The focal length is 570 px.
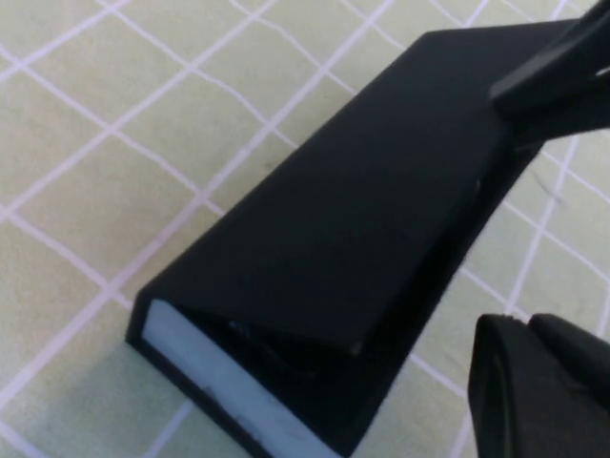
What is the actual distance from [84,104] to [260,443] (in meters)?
0.130

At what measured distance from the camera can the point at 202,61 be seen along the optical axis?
23.3 centimetres

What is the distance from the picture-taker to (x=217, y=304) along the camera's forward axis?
136 millimetres

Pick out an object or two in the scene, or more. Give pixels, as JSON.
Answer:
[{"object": "case", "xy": [333, 218]}]

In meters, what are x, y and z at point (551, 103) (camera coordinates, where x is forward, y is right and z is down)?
(0.139, 0.060, -0.032)

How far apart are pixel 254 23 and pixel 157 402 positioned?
16.8 cm

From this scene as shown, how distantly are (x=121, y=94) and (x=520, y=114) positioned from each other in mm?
139

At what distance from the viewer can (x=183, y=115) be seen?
216mm

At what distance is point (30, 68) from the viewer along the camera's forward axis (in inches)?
8.05

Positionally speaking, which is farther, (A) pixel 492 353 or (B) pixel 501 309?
(B) pixel 501 309

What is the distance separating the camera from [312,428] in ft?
0.491

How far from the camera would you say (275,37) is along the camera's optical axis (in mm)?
254

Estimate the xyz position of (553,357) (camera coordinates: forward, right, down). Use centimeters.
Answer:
(9.2, 4.0, 1.9)

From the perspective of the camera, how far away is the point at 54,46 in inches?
8.37

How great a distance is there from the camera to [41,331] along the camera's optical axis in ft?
0.534

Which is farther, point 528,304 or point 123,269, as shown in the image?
point 528,304

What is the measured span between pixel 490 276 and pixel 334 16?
0.141m

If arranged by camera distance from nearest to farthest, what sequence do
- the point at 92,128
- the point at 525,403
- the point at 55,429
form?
the point at 525,403 < the point at 55,429 < the point at 92,128
